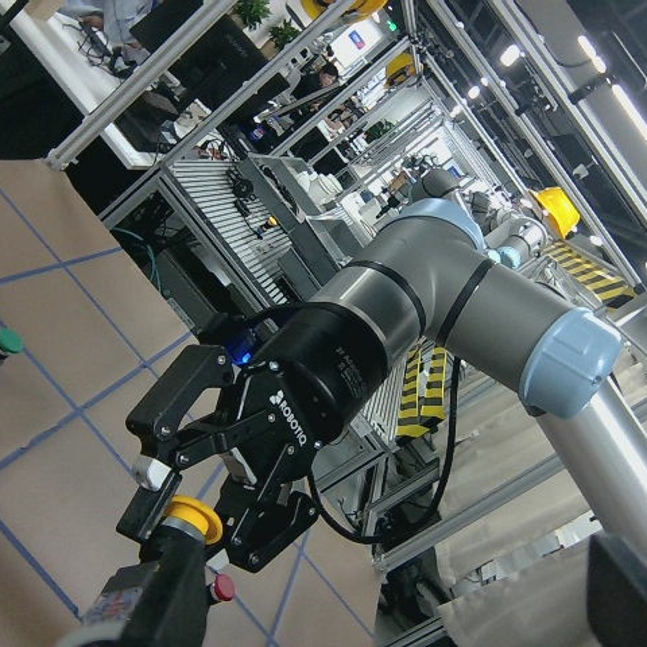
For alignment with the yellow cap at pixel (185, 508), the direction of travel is left.
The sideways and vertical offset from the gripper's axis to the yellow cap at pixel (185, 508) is 104 mm left and 68 mm down.
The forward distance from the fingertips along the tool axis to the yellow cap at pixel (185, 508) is 187 mm.
